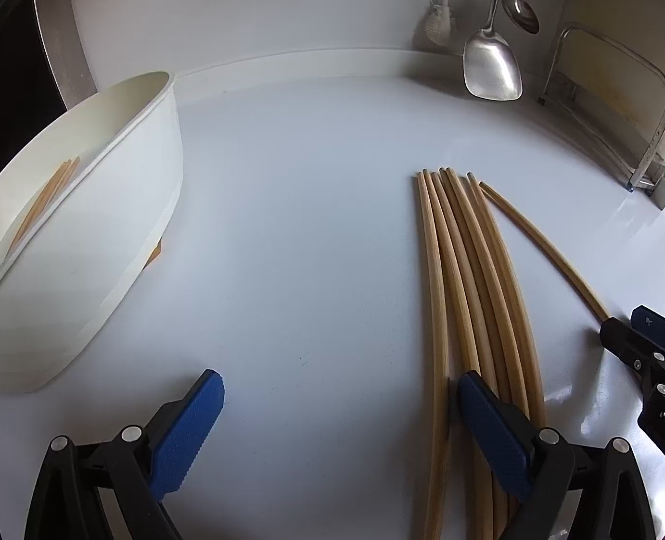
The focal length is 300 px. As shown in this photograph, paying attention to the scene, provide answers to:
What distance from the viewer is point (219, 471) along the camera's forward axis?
91mm

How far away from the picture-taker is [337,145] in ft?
0.71

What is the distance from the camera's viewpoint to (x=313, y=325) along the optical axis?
0.13 meters

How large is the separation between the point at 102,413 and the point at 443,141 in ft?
0.99

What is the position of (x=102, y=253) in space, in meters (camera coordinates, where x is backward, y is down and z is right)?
(-0.104, -0.010, -0.104)

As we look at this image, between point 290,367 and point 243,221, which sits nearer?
point 290,367

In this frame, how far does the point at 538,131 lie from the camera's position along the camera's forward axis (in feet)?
0.86

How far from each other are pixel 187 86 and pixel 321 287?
0.36 meters

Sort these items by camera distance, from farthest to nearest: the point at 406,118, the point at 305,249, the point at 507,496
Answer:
1. the point at 406,118
2. the point at 305,249
3. the point at 507,496

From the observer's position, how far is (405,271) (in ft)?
0.48

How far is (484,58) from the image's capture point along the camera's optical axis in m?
0.25

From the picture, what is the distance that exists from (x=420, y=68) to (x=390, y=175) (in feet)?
0.88

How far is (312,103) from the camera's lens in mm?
272

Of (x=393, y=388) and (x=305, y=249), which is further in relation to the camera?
(x=305, y=249)

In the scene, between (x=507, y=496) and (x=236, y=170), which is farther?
(x=236, y=170)

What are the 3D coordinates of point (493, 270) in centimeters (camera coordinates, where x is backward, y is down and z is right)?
(-13.7, -0.1, 8.3)

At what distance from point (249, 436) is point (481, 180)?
8.54 inches

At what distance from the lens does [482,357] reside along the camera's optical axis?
0.11 m

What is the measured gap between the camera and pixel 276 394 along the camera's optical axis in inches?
4.38

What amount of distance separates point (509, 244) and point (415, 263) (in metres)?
0.07

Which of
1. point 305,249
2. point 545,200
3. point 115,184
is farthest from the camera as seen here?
point 545,200

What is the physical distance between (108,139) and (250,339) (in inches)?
11.09

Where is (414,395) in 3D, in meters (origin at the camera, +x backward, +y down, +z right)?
(-0.109, 0.051, 0.033)
